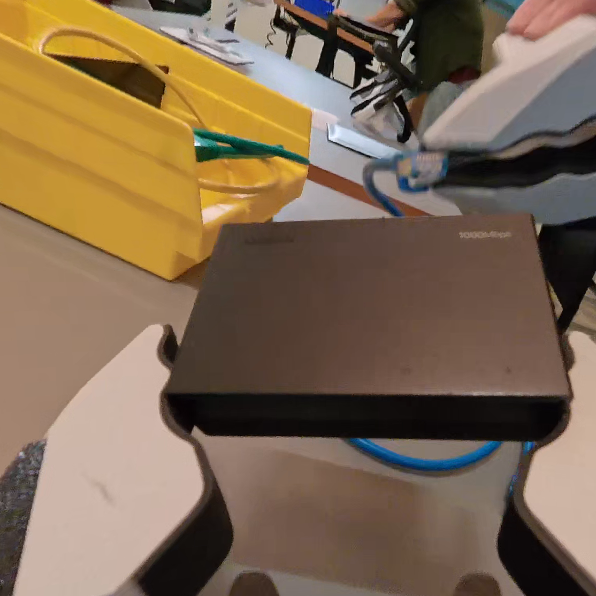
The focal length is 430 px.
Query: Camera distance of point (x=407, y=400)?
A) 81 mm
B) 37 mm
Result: A
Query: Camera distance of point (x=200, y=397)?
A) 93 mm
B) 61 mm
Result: A
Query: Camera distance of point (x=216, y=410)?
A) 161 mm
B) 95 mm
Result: B
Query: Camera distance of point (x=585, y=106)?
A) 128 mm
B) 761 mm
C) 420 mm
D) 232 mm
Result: A
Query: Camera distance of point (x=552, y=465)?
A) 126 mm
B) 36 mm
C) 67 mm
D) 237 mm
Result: C
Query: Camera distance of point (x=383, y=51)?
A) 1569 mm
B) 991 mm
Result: B
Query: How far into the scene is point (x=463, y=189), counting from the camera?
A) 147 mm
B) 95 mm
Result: A
